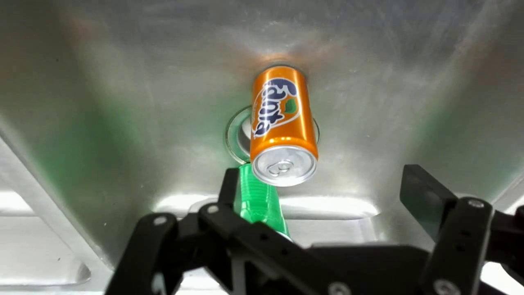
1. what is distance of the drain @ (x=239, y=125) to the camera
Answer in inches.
14.0 inches
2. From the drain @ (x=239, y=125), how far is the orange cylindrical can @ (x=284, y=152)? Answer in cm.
13.4 centimeters
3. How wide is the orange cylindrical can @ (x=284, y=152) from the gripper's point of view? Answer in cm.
5.3 centimeters
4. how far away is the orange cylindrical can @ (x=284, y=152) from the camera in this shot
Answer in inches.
9.2 inches
